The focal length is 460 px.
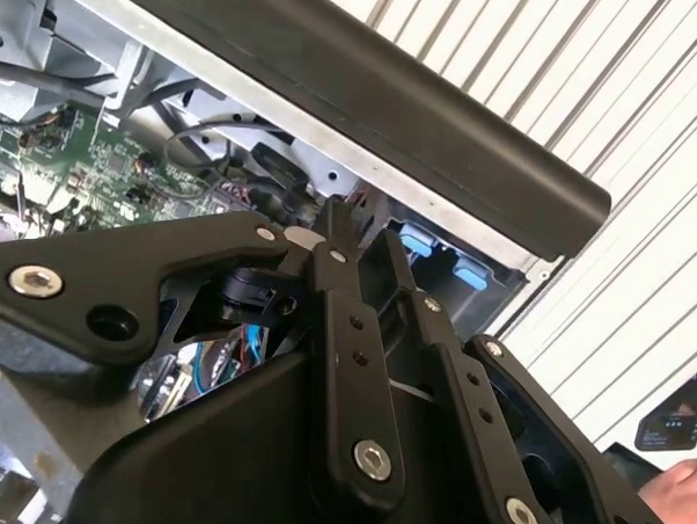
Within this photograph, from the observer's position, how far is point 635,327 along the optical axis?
403 mm

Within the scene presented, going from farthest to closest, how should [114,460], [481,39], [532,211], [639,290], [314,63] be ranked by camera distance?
[639,290] > [481,39] > [532,211] > [314,63] > [114,460]

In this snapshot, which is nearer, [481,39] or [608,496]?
[608,496]

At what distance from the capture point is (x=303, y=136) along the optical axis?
0.181m

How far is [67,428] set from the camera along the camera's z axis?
0.209 ft

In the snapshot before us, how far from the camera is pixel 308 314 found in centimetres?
10.6

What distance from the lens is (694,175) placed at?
1.129 ft

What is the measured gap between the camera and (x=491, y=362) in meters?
0.117

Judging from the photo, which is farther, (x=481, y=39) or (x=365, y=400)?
(x=481, y=39)

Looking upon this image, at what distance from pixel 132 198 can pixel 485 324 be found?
0.272 metres

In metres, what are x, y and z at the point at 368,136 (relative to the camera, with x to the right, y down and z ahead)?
(0.008, -0.049, 0.180)

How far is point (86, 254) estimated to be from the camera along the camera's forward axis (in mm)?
78

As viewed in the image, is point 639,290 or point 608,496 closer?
point 608,496

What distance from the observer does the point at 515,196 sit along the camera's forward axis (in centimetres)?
18.8

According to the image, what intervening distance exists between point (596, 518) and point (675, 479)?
0.693 meters

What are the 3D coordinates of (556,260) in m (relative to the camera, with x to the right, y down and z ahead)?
(0.090, -0.001, 0.200)

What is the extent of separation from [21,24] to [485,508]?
0.294 metres

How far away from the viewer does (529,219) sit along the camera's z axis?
0.192m

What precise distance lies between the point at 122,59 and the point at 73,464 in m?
0.170

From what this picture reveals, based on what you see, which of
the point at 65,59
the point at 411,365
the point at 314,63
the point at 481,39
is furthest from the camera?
the point at 481,39

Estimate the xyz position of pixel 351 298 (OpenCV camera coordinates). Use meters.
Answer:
(0.001, 0.008, 0.105)

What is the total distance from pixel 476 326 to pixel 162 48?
7.38 inches

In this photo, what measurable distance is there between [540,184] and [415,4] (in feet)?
0.603
